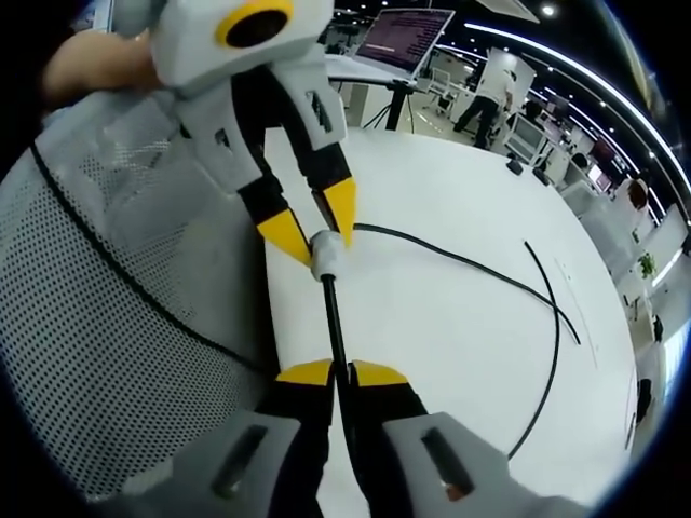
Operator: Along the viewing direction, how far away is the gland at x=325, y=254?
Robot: 5.1 in
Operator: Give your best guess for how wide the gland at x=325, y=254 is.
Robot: 0.7 in
